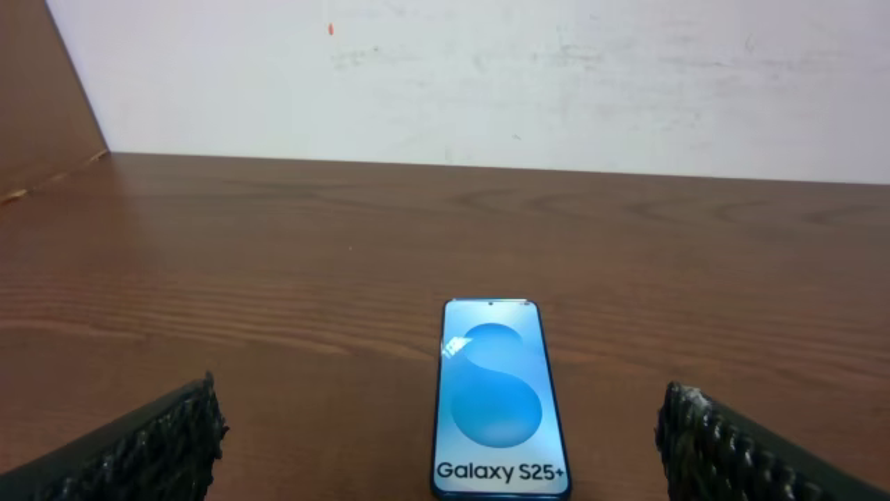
- Ignoring left-right and up-down, how far ahead of the fingers along the gripper's axis is the phone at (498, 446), in inches?
- approx. 4.3 in
- do i go right to grab the phone? Reply YES or NO.
- YES
- State the up/down offset of the phone from the gripper's pointing line in the gripper's own frame. Measure in inches.
- 5.4 in down
